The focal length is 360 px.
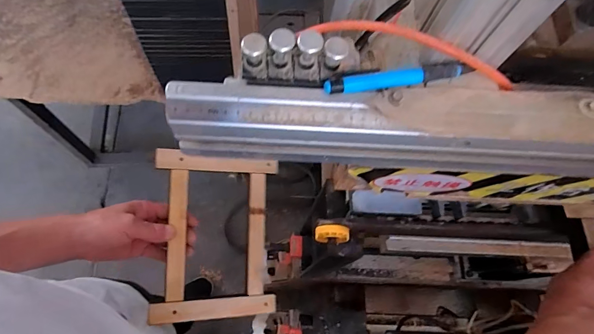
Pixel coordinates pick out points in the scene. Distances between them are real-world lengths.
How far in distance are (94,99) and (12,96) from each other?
227mm

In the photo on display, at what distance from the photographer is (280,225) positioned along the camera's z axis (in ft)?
4.923

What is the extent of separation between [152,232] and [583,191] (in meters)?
0.517

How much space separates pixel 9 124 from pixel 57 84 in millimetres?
1266

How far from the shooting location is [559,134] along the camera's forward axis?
1.003 ft

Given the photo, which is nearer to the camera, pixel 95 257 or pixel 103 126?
pixel 95 257

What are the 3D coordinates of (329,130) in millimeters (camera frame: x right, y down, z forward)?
(25, -30, 299)

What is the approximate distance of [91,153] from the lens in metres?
1.372

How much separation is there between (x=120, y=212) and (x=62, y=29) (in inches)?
33.75

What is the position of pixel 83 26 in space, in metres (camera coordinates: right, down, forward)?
(-0.623, -0.409, 1.026)

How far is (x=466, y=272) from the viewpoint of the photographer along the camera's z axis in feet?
3.093

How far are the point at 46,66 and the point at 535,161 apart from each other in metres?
1.139

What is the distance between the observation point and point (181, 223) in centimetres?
50.3

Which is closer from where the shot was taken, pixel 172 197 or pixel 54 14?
pixel 172 197

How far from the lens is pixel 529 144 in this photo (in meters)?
0.320

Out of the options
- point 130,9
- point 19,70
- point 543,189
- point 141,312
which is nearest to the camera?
point 543,189

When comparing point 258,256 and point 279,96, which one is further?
point 258,256

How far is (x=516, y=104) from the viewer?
30.6 cm

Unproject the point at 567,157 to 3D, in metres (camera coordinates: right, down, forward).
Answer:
(0.244, -0.009, 0.349)

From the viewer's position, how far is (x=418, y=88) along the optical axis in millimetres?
302

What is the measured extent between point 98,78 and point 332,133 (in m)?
0.891

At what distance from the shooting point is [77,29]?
40.31 inches

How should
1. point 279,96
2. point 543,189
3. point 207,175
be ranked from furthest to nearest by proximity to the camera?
point 207,175
point 543,189
point 279,96
